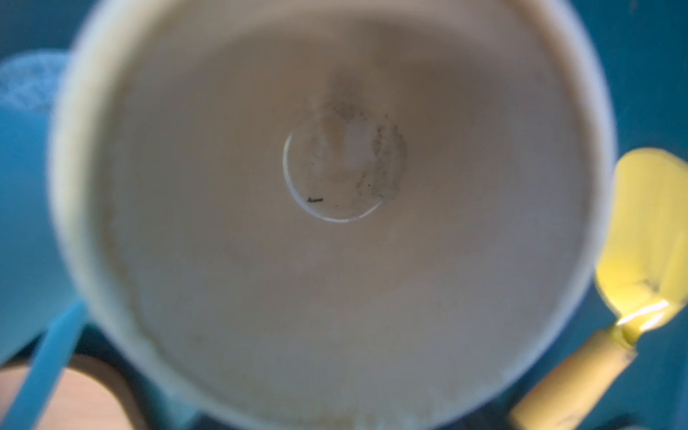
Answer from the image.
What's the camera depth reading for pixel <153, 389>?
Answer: The camera is 15.8 cm from pixel <153, 389>.
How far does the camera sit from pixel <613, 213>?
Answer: Its depth is about 13.4 cm.
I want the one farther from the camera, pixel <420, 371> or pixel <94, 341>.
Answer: It's pixel <94, 341>.
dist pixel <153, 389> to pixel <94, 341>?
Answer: My estimate is 4.5 cm.
